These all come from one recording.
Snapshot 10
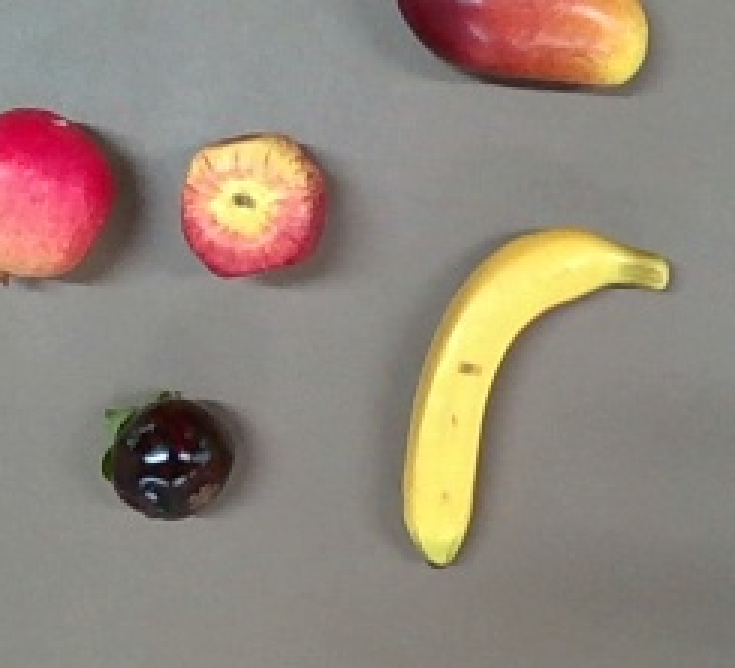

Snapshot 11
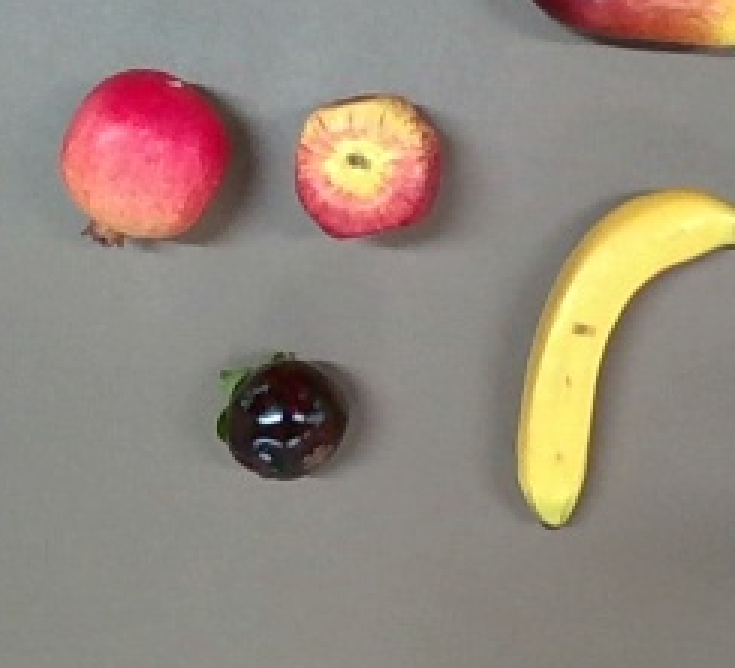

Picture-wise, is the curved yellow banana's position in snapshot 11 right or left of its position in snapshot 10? right
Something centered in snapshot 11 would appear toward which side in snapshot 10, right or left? left
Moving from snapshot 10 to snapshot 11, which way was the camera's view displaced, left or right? left
